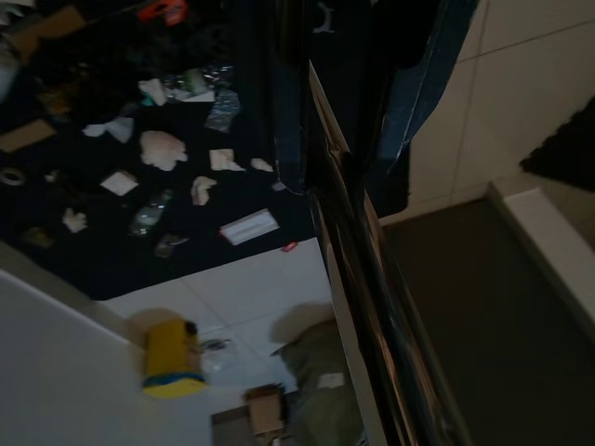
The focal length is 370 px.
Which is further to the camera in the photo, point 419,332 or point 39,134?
point 39,134

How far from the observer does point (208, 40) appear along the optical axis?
2.196 ft

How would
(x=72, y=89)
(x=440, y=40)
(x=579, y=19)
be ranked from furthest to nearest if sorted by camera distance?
(x=579, y=19) > (x=72, y=89) > (x=440, y=40)

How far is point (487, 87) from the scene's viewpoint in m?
0.91

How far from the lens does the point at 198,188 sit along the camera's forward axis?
3.139 ft

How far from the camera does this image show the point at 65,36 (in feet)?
2.11

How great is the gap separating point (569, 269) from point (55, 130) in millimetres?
1305

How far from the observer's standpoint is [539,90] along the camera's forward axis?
94.8 cm

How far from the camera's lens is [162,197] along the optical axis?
953 millimetres

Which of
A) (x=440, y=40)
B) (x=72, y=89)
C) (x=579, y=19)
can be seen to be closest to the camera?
(x=440, y=40)

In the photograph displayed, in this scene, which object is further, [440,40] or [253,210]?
[253,210]

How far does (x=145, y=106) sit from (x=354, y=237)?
803mm

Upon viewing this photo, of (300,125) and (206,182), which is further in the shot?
(206,182)

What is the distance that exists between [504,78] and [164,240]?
100.5 cm

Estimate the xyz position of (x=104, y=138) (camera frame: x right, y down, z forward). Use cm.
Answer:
(-41.6, -19.8, 80.7)

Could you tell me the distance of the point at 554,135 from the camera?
1089mm

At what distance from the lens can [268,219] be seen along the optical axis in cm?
111.9

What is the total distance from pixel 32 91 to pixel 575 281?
1.34 metres

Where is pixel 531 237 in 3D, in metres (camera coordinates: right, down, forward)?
(0.692, 0.024, 1.069)

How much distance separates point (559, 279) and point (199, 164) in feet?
3.29

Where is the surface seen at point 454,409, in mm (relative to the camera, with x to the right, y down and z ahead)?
(32, 37, 74)

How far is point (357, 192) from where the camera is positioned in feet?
0.29

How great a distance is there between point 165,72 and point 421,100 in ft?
2.44
